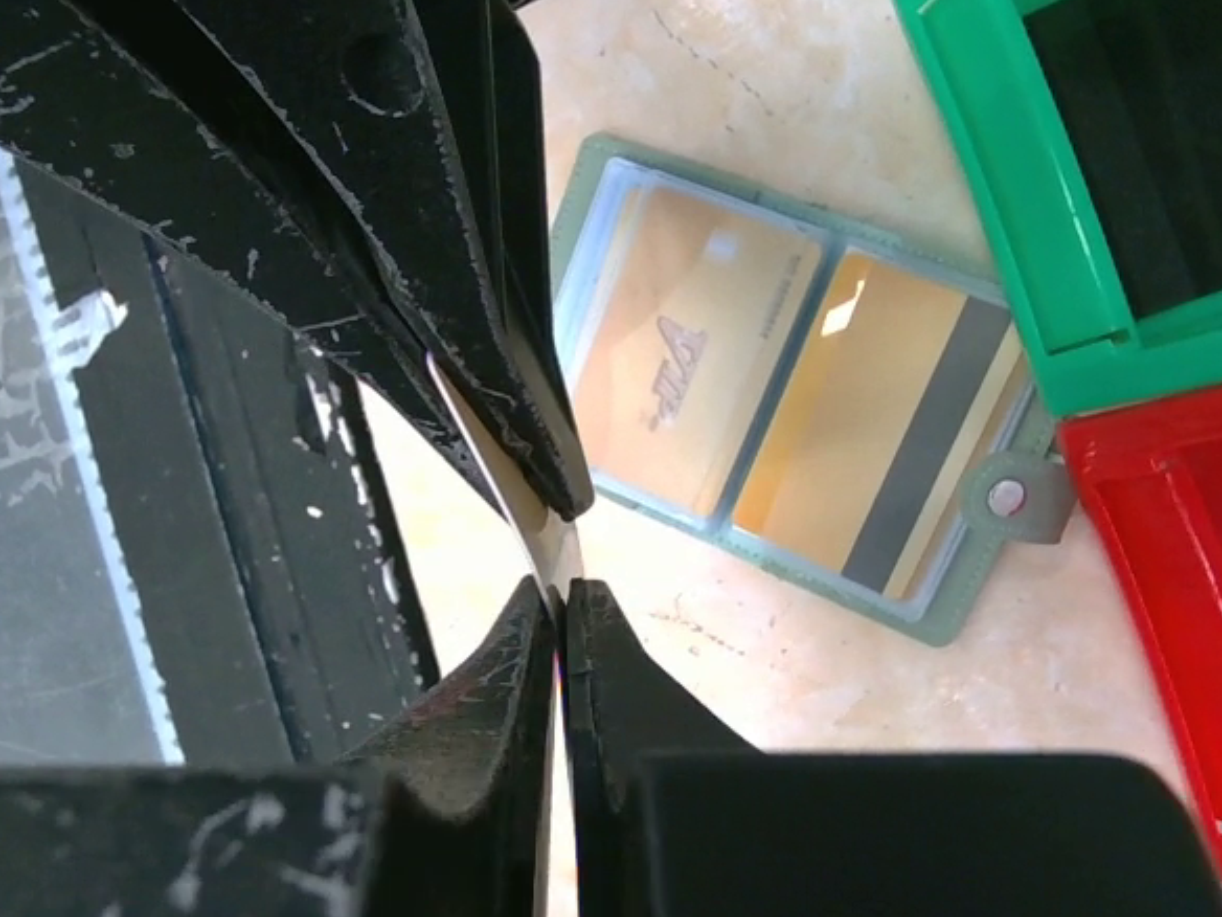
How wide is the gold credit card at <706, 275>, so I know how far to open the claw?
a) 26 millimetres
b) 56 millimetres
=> b)
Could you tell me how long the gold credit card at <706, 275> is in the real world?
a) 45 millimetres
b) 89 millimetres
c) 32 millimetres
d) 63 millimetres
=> b)
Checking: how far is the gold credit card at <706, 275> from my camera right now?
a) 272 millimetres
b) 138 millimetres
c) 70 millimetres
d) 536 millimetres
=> a)
